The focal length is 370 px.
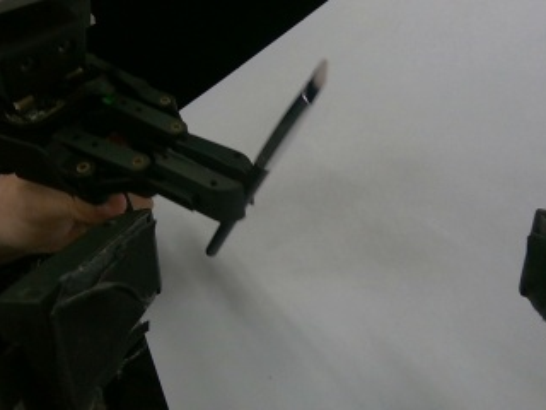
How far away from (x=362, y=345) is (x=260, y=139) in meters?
0.246

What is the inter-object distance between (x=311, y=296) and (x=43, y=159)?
164 millimetres

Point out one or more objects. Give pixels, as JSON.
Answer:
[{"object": "brush", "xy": [272, 154]}]

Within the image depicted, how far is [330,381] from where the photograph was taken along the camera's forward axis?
20.0 cm

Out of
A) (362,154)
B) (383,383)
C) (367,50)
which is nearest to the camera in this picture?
(383,383)

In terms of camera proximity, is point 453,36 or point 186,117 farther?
point 186,117

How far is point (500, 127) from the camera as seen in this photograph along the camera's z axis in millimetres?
254

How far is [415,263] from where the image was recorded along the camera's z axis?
0.220m

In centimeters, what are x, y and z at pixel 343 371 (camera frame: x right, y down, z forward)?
(3.9, 9.1, 20.0)

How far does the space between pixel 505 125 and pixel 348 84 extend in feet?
0.557

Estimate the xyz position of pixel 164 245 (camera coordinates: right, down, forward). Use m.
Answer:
(-0.098, 0.037, 0.347)

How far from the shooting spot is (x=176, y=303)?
29.3cm

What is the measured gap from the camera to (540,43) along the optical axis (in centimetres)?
29.0

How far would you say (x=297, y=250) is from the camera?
10.65 inches

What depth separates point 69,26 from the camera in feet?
0.602

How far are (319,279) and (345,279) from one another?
18mm

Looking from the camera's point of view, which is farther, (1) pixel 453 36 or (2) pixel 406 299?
(1) pixel 453 36

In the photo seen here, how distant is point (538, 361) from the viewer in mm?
160
